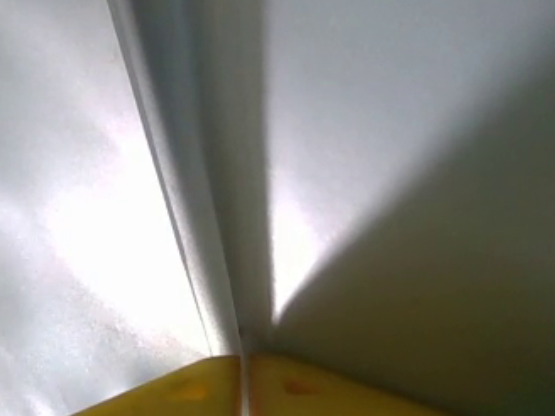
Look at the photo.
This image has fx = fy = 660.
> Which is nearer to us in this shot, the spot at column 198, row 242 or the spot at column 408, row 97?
That would be the spot at column 408, row 97.
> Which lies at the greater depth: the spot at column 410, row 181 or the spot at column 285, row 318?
The spot at column 285, row 318 is more distant.
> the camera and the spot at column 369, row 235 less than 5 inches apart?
Yes
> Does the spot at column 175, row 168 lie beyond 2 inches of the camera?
Yes
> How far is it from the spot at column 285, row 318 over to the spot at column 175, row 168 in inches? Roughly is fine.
About 1 inch.
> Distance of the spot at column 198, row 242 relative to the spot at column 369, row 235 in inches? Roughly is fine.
The distance is about 1 inch.
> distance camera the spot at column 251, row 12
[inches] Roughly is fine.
I'd estimate 3 inches.
